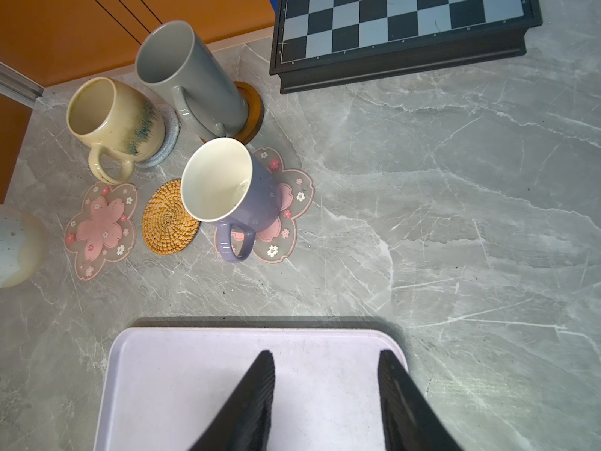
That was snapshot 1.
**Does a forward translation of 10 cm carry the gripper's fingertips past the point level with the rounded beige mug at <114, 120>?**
Nope

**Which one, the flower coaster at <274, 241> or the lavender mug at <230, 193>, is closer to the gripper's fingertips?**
flower coaster

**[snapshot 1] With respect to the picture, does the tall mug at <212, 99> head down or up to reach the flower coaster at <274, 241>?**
down

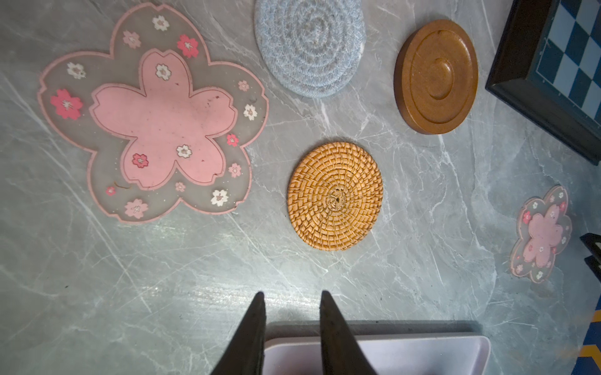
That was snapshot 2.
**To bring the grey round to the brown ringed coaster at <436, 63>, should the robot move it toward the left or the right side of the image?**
right

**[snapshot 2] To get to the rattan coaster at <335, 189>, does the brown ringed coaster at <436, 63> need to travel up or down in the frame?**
down

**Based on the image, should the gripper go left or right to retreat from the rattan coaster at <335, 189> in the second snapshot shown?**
left

